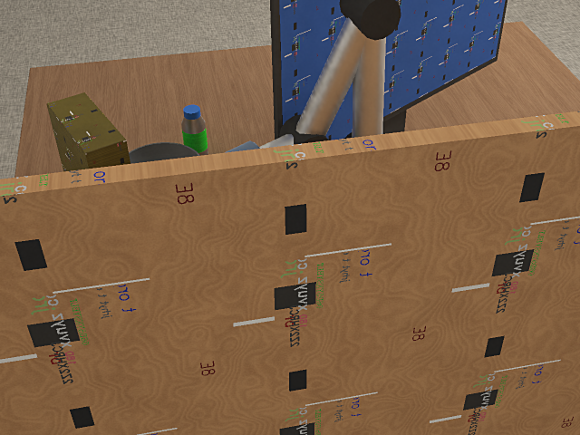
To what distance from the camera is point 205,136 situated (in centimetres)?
140.1

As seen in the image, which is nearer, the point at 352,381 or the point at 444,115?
the point at 352,381

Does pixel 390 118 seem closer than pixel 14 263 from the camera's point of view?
No

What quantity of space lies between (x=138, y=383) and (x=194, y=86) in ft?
3.44

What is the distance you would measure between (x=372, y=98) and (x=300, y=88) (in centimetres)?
12.5

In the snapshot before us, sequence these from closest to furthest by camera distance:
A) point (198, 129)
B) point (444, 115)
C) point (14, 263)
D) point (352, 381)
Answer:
point (14, 263) < point (352, 381) < point (198, 129) < point (444, 115)

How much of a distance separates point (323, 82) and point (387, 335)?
0.41m

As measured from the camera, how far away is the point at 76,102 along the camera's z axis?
3.841 feet

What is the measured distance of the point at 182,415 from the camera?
2.327ft

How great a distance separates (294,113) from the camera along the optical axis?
1.09 meters

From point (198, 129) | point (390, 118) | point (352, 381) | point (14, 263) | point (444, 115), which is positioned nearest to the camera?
point (14, 263)

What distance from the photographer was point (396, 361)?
72.1cm

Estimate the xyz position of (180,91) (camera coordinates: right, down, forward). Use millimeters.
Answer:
(-230, -266, 1611)

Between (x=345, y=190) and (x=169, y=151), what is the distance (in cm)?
86.5

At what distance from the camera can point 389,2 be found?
0.91 m

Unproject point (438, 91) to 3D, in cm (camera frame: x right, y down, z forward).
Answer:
(26.0, -22.2, 132.6)

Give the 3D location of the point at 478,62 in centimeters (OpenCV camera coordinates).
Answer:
(34.3, -28.3, 137.2)

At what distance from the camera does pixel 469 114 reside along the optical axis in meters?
1.53

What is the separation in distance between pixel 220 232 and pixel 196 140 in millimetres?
833

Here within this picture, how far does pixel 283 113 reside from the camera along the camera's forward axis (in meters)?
1.07

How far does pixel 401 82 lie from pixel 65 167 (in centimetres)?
55.6

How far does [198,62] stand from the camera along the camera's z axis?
5.606 ft

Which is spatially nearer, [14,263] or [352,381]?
[14,263]
